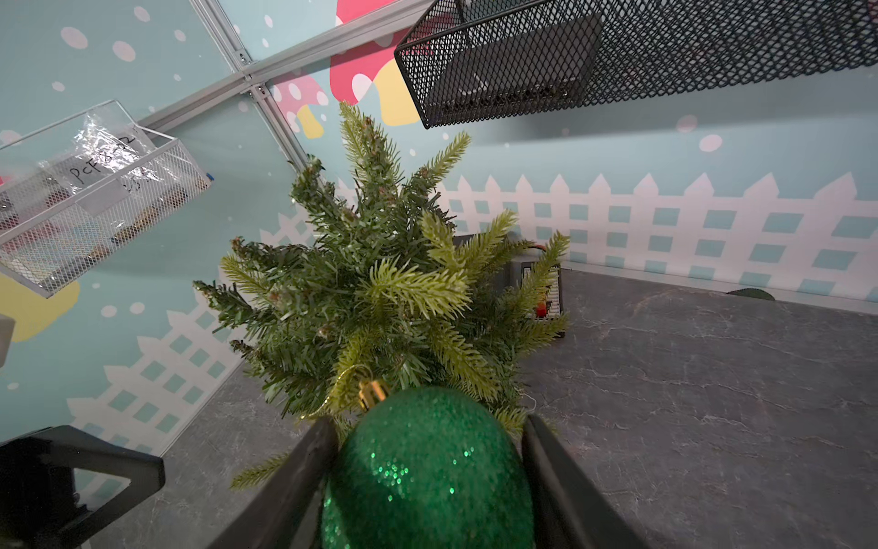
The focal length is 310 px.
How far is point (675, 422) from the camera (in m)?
0.365
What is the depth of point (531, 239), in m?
0.623
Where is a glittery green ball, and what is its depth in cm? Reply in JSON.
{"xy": [428, 481], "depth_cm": 6.8}
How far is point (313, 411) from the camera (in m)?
0.192
